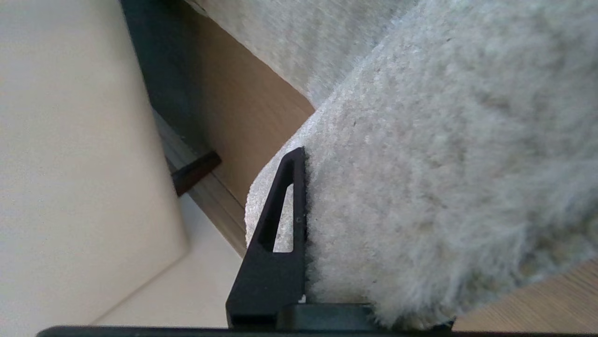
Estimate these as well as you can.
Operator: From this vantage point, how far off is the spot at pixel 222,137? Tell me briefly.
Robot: In this image, the depth of the spot at pixel 222,137 is roughly 47.7 cm.
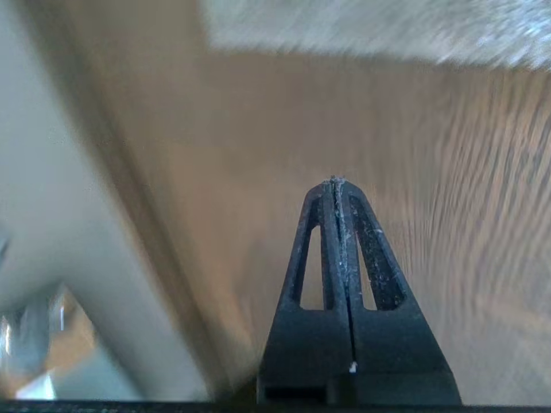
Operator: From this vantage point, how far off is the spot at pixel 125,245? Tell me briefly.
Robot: In this image, the depth of the spot at pixel 125,245 is roughly 82.6 cm.
